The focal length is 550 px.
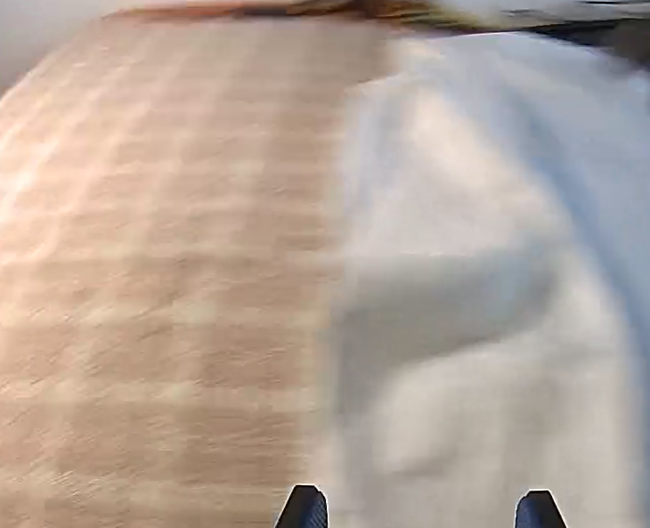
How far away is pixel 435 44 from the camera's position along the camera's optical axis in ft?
1.653

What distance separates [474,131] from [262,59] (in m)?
0.212

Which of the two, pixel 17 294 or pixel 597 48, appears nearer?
pixel 17 294

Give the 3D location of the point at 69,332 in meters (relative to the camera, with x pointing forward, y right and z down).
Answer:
(0.216, -0.110, 0.024)

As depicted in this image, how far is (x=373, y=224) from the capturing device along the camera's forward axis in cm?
28.0

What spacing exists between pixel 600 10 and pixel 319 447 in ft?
2.085

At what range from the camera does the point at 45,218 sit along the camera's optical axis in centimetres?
27.3

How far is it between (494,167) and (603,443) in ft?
0.564

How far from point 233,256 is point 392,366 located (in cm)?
9.2

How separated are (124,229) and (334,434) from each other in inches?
6.05

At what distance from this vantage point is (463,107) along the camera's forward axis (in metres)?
0.336

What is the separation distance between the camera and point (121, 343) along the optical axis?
8.37 inches

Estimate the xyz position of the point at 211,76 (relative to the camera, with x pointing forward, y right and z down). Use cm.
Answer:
(41.4, -9.3, -15.1)

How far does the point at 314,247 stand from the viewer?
26.4 centimetres

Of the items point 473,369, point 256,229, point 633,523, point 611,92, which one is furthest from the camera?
point 611,92

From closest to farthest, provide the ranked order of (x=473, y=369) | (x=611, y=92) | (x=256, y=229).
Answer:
1. (x=473, y=369)
2. (x=256, y=229)
3. (x=611, y=92)

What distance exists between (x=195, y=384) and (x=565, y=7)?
2.029 feet

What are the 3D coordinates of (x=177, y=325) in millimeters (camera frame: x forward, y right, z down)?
(221, -61, 24)

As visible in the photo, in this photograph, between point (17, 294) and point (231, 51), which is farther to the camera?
point (231, 51)

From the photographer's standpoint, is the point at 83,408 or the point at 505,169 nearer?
the point at 83,408

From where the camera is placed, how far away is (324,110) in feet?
1.226

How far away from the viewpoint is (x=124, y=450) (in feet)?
0.581

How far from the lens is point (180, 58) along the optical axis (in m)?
0.446
